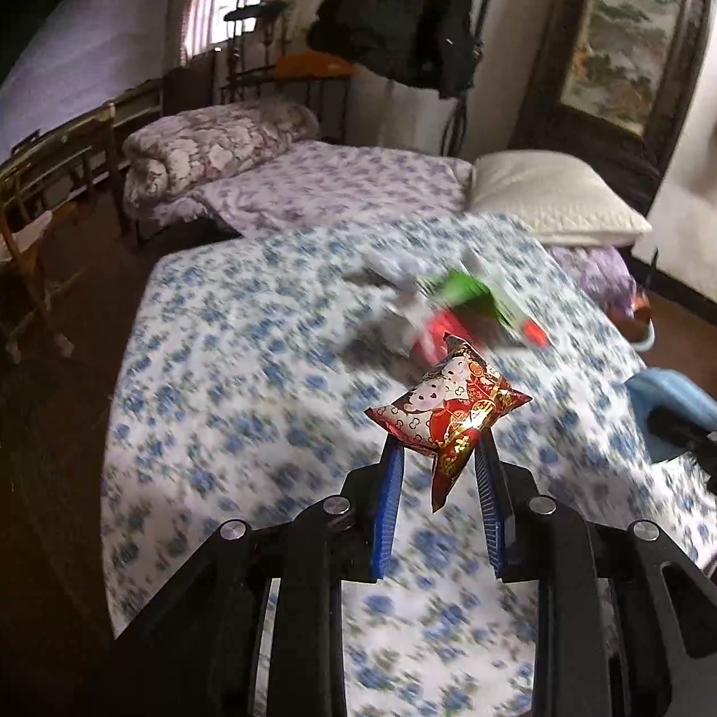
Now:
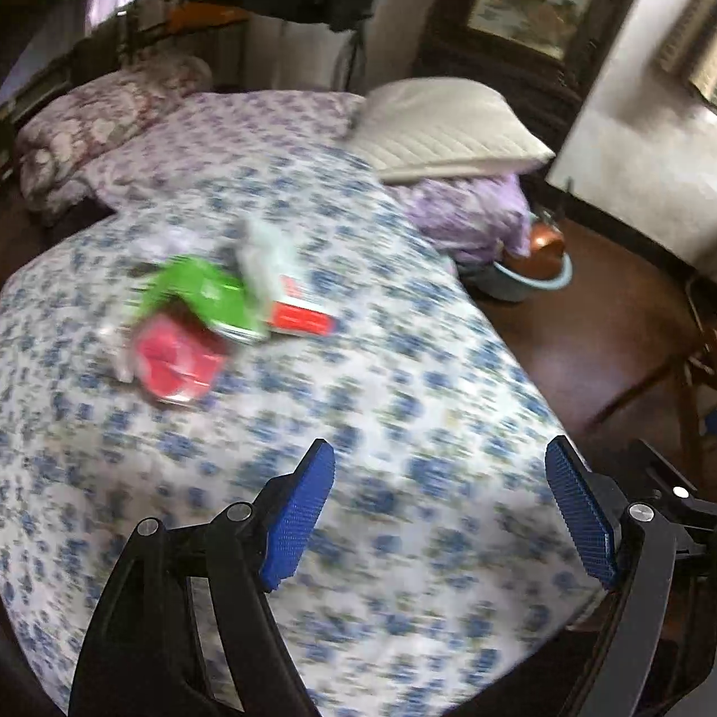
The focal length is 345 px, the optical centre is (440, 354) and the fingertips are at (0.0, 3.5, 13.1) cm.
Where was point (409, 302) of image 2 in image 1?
[590, 334]
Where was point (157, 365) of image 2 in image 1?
[439, 346]
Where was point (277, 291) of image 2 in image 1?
[524, 310]
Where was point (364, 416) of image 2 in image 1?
[580, 404]
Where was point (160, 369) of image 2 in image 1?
[442, 349]
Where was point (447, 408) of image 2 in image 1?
[627, 404]
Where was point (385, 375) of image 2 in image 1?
[588, 380]
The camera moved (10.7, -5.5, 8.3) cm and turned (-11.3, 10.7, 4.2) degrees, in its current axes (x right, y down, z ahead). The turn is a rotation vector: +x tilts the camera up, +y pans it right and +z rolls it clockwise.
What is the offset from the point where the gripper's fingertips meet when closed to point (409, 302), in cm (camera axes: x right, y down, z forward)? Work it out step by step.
Same point in image 1: (590, 334)
Lens distortion: too large to triangulate
Depth ≈ 25.1 cm
Right of the camera = (x − centre x) × depth / focal length = (409 − 440) × 25.1 / 345 = -2.3 cm
Down from the camera = (y − centre y) × depth / focal length = (302 − 354) × 25.1 / 345 = -3.8 cm
Offset = (right, down, depth) − fingertips = (-2.3, -3.8, 25.1) − (0.0, 3.5, 13.1) = (-2.3, -7.3, 12.0) cm
If I closed now, would that point be between the fingertips? no
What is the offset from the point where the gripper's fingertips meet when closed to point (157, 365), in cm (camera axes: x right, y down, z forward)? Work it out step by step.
Same point in image 1: (439, 346)
Lens distortion: too large to triangulate
Depth ≈ 13.9 cm
Right of the camera ≈ -15.2 cm
Down from the camera ≈ 0.6 cm
Offset = (right, down, depth) − fingertips = (-15.2, 0.6, 13.9) − (0.0, 3.5, 13.1) = (-15.2, -2.9, 0.8) cm
If I closed now, would that point be between the fingertips? no
